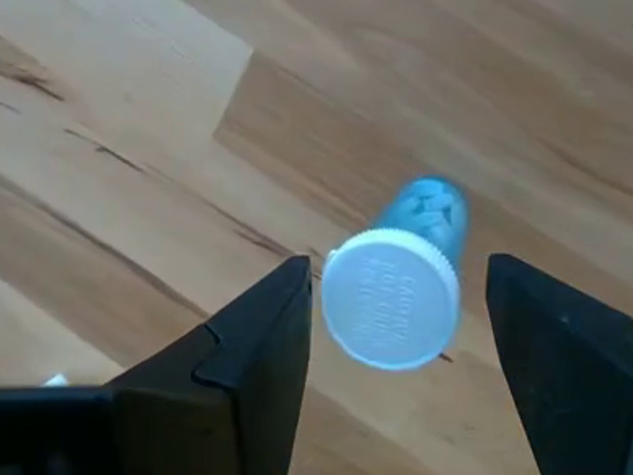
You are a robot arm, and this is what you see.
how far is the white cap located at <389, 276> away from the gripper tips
Approximately 1.6cm.

